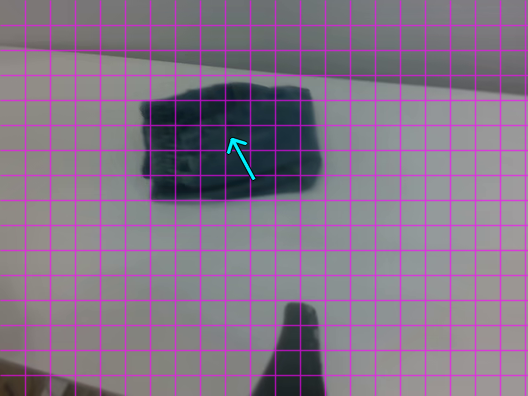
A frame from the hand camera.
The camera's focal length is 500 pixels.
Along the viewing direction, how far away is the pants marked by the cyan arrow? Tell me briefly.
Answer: Somewhere near 727 mm.
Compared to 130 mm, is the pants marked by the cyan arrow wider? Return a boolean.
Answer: true
